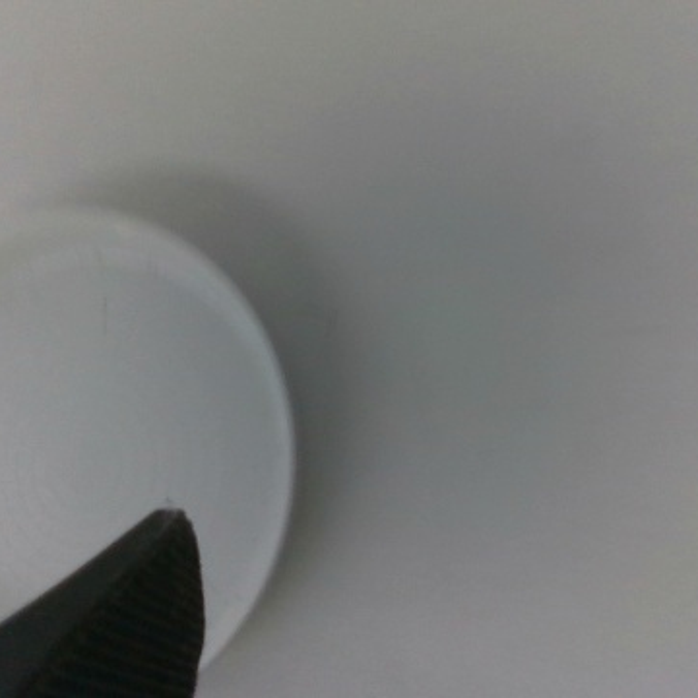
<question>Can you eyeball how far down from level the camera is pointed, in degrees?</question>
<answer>70 degrees</answer>
